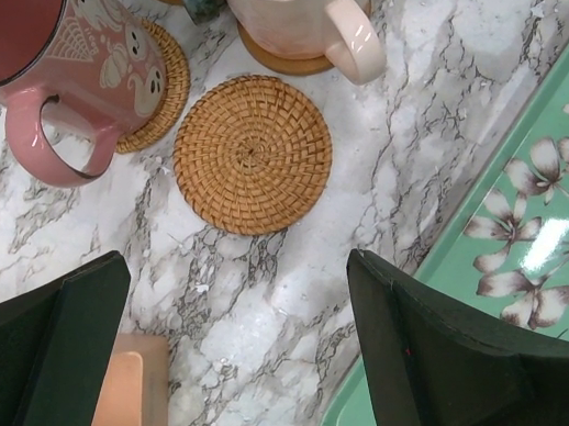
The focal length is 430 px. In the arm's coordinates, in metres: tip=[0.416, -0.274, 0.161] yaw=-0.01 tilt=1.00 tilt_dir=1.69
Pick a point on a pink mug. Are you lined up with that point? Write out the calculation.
Pink mug: pixel (13, 24)
Spot straight below the gripper: (286, 258)
Error right in the image: about -0.144 m
Error up in the image: about 0.133 m
Image right, in the arm's axes = (cos(yaw), sin(yaw)) = (cos(-0.01), sin(-0.01)) = (1.000, -0.010)
Image up, in the arm's axes = (-sin(yaw), cos(yaw)) = (0.010, 1.000)
Move = error right * image right + error up * image up = -0.144 * (1.000, -0.010) + 0.133 * (0.010, 1.000) = (-0.143, 0.134) m
New position = tip + move = (0.416, -0.274) + (-0.143, 0.134) = (0.273, -0.140) m
Length of the move = sqrt((-0.143)^2 + 0.134^2) = 0.196 m
Lined up (within 0.02 m)? 0.196 >= 0.02, so no
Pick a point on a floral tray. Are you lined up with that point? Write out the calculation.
Floral tray: pixel (523, 242)
Spot straight below the gripper: (286, 258)
Error right in the image: about 0.144 m
Error up in the image: about 0.008 m
Image right, in the arm's axes = (cos(yaw), sin(yaw)) = (cos(-0.01), sin(-0.01)) = (1.000, -0.010)
Image up, in the arm's axes = (-sin(yaw), cos(yaw)) = (0.010, 1.000)
Move = error right * image right + error up * image up = 0.144 * (1.000, -0.010) + 0.008 * (0.010, 1.000) = (0.144, 0.007) m
New position = tip + move = (0.416, -0.274) + (0.144, 0.007) = (0.560, -0.267) m
Length of the move = sqrt(0.144^2 + 0.007^2) = 0.144 m
Lined up (within 0.02 m)? 0.144 >= 0.02, so no
